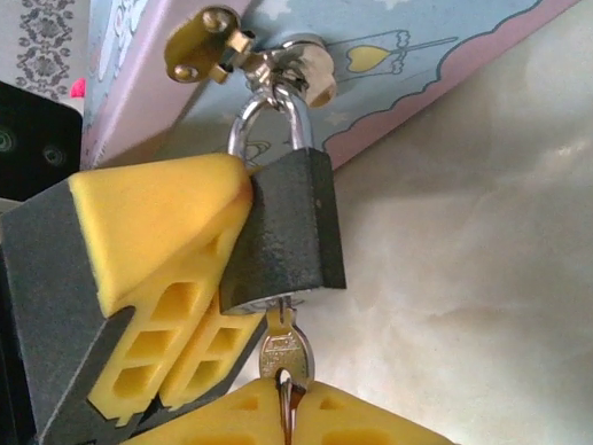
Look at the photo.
[INFO] point [446, 70] distance from lens: 113 mm
[INFO] direct distance point [366, 48]–point [408, 374]: 87 mm
[INFO] point [5, 62]/point [383, 85] closer to camera: point [383, 85]
[INFO] point [5, 62] ↔ point [383, 85] distance: 718 mm
